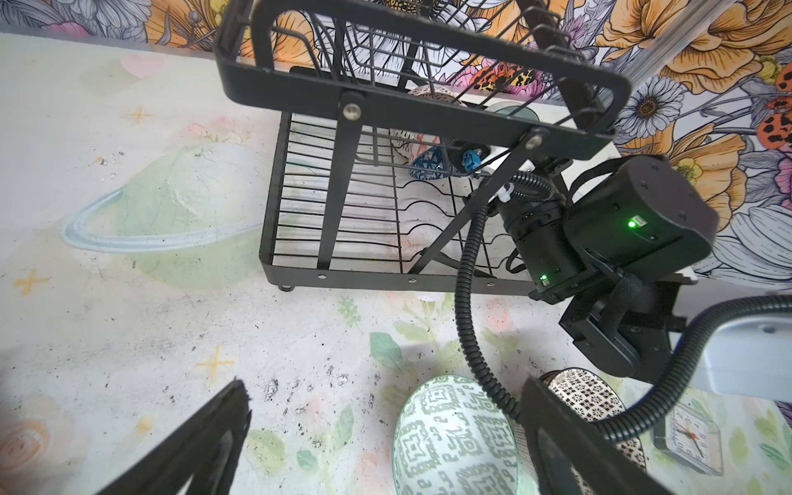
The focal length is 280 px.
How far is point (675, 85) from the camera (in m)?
0.59
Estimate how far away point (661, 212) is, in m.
0.16
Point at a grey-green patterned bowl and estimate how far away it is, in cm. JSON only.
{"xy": [455, 449], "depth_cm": 28.8}
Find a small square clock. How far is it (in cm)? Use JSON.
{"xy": [686, 434], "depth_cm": 34.4}
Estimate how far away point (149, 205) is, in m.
0.32
